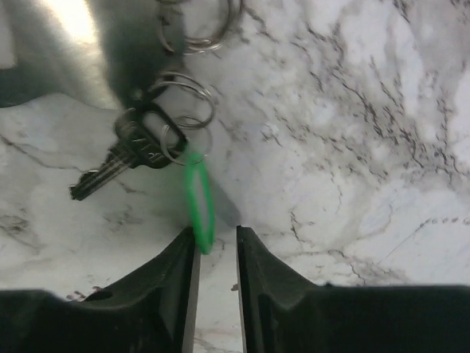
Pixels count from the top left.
Query: What side-to-side motion aligns the claw with the green key tag?
Result: left by 7 mm
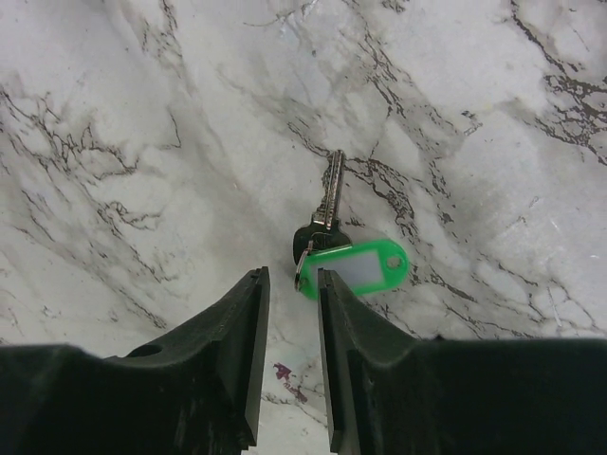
Query: What side-to-side motion aligns the claw with the green tag?
[A] right by 34 mm
[B] left by 34 mm
Result: [A]
